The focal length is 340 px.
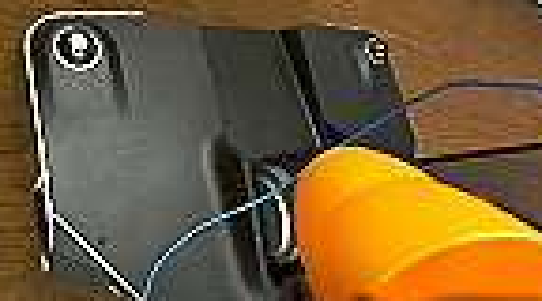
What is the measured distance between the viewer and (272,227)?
41.2cm

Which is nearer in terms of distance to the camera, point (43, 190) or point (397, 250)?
point (397, 250)

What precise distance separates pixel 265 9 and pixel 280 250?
1.937 ft

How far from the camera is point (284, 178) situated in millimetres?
411

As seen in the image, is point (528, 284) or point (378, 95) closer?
point (528, 284)

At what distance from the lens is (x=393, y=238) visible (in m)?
0.132

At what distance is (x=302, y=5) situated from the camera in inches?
33.58

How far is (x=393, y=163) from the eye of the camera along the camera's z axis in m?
0.175

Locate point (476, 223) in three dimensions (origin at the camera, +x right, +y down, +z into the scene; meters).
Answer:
(0.074, 0.027, 0.129)

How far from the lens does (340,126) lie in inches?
23.68

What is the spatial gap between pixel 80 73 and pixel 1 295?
12.82 inches

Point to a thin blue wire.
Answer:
(216, 220)

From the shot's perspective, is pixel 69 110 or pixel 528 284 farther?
pixel 69 110

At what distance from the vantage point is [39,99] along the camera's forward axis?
37.2 centimetres

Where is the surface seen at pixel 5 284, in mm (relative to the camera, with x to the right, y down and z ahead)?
(-369, 186, 457)

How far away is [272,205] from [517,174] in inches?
9.46

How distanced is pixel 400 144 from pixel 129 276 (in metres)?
0.529

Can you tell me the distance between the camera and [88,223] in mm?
371
